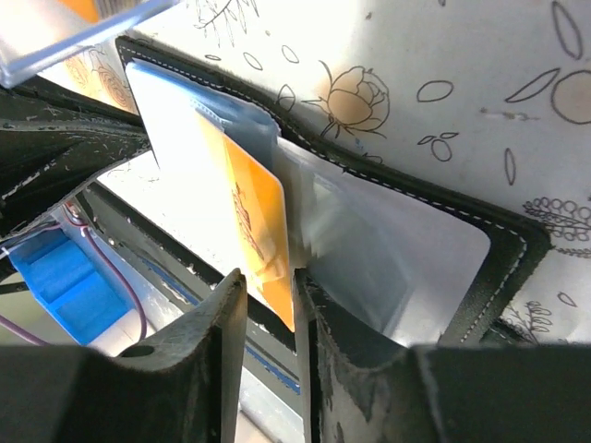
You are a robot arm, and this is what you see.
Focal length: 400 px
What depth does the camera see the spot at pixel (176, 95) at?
0.140 meters.

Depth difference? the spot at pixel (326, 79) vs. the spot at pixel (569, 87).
0.033 meters.

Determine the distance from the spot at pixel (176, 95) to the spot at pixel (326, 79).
0.063 meters.

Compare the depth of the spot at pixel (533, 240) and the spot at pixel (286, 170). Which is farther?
The spot at pixel (286, 170).

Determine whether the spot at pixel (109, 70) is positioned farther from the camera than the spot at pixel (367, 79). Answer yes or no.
Yes.

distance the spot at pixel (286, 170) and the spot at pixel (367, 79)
0.041 meters.

